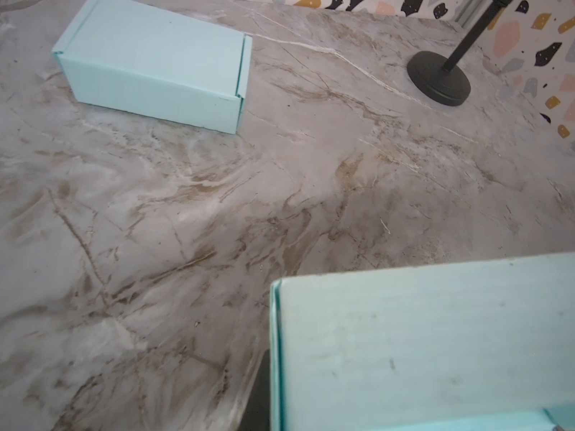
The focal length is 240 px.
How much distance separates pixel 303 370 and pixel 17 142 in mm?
286

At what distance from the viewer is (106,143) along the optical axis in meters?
0.223

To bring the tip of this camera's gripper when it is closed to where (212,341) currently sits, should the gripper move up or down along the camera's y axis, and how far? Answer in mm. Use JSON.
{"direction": "down", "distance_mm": 32}

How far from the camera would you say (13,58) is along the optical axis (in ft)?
0.778

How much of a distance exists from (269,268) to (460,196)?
274 millimetres

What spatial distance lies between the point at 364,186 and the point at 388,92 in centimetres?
19.1

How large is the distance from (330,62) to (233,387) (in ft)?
1.341

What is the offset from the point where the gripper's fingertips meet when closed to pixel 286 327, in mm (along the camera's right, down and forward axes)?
(2, -25, -23)

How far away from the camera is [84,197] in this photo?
0.196 metres

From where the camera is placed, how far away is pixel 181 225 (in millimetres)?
207

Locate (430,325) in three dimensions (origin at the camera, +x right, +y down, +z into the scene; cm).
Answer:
(4.1, 3.0, 6.9)

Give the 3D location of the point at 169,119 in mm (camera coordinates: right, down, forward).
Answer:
(-120, -91, 248)

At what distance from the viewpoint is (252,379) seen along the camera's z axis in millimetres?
170

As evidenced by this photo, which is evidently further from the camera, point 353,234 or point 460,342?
point 353,234

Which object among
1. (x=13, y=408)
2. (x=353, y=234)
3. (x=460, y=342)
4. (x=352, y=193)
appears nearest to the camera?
(x=460, y=342)

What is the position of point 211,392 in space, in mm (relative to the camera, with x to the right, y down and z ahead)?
(-52, 114, 161)

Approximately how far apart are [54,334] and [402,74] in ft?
1.733

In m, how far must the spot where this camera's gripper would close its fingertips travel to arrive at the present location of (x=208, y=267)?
0.123

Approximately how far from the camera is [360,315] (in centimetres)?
7.1

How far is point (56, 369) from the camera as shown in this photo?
0.145 meters

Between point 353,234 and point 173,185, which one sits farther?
point 353,234

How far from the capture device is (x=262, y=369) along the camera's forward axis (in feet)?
0.260

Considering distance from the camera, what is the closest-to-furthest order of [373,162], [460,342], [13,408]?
[460,342] → [13,408] → [373,162]

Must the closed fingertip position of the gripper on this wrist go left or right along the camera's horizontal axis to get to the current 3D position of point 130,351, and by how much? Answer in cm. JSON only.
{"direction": "left", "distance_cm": 10.4}

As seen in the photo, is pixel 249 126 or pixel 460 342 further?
pixel 249 126

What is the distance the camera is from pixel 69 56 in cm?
20.2

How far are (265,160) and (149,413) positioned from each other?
0.217 metres
